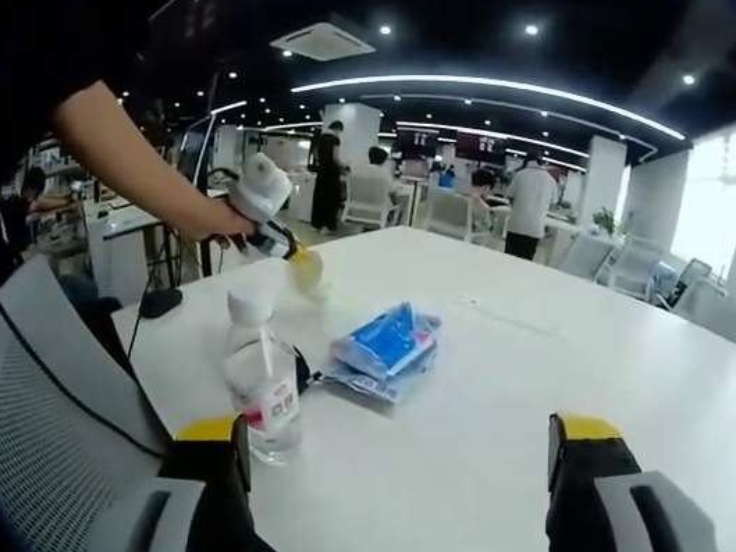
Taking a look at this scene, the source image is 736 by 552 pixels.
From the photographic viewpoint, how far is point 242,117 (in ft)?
16.648

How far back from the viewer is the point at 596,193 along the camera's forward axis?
3.956 meters

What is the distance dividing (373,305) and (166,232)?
1420mm

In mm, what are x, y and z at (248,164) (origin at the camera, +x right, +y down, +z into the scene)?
(-147, -135, 319)

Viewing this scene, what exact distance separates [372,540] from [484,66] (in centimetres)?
445.3

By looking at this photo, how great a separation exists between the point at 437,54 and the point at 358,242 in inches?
142.09

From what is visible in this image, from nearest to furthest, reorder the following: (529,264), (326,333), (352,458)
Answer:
(352,458) < (326,333) < (529,264)

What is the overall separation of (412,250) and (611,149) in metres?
5.468

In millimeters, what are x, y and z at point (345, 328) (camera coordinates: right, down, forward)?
(-38, 87, 484)

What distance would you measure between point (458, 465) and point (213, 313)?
1.497 feet

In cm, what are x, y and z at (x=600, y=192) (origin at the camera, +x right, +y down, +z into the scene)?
(409.3, -159.1, 390.8)

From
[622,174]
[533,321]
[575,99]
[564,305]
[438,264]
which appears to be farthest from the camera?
[622,174]

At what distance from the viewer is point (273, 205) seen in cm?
35.8

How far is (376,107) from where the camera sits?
5.520m

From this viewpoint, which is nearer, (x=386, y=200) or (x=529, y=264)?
(x=529, y=264)

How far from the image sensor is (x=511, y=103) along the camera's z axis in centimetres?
412.0

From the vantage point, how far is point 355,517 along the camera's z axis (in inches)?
7.42

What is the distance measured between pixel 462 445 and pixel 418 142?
3.755 metres

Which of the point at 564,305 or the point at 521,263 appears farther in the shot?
the point at 521,263

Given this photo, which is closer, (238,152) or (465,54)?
(465,54)

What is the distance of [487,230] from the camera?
2524mm

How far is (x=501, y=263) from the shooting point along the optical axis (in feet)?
3.115

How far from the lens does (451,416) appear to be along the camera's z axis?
31.4 centimetres
